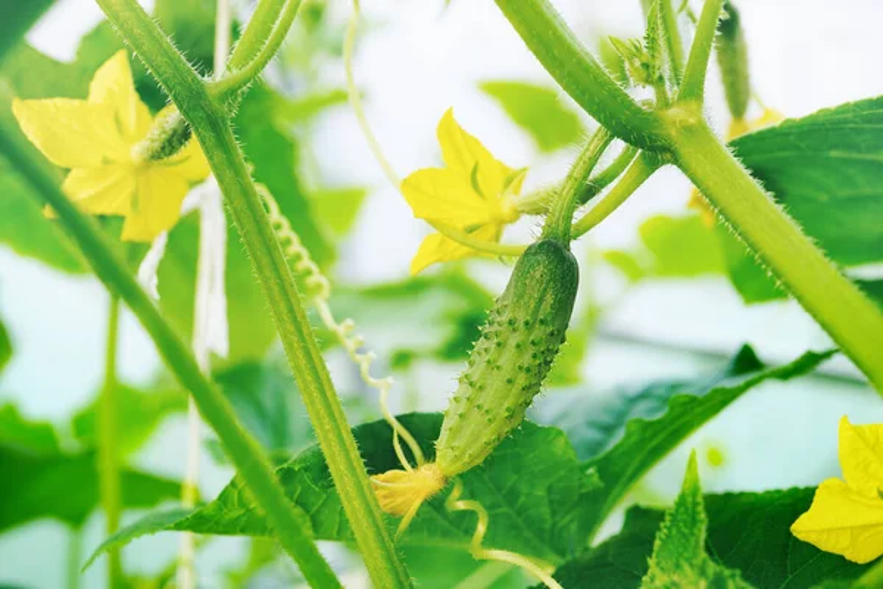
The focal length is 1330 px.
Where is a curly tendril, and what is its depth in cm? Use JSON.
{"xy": [333, 326], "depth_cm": 36.0}
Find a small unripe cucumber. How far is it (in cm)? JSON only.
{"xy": [509, 357], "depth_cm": 28.7}
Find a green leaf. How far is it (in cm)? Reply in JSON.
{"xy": [502, 485], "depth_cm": 37.5}
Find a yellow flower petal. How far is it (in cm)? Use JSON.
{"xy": [71, 131], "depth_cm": 34.9}
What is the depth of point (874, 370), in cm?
27.6
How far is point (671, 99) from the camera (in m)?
0.294
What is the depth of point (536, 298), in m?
0.291
